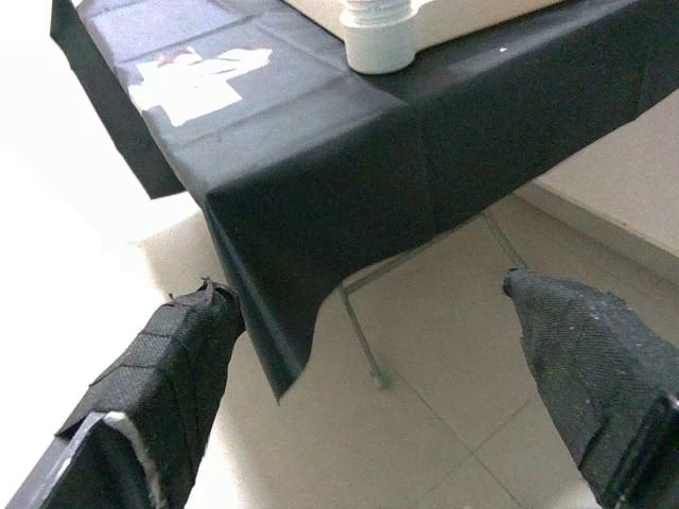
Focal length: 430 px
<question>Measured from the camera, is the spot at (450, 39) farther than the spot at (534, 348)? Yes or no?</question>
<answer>yes</answer>
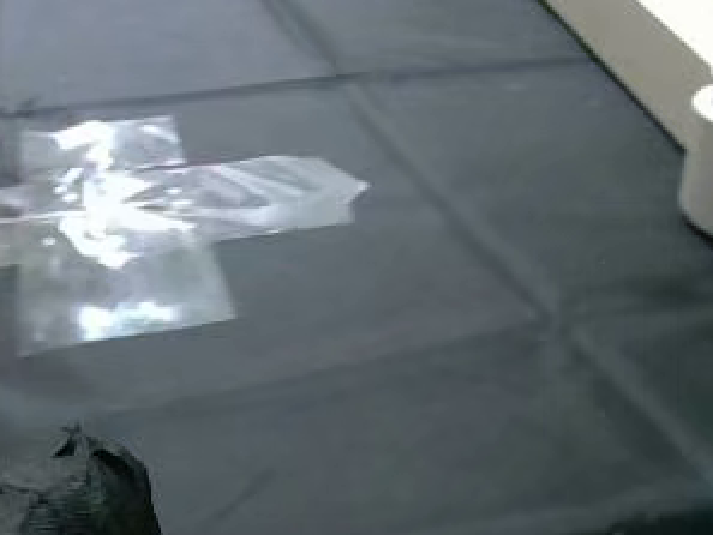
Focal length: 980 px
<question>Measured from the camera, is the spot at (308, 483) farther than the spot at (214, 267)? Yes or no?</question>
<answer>no</answer>
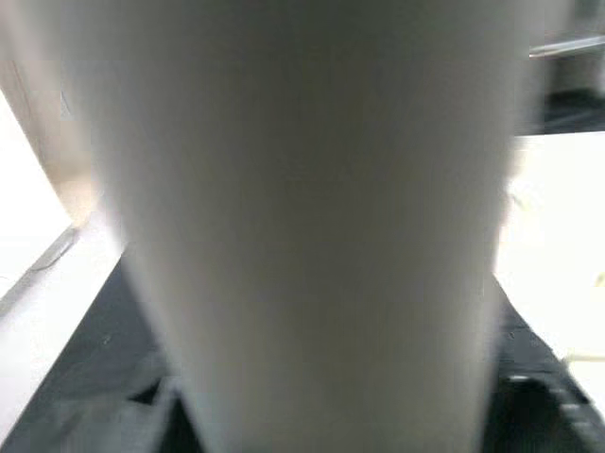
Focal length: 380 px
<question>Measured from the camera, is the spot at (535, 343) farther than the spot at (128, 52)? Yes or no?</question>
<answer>yes</answer>
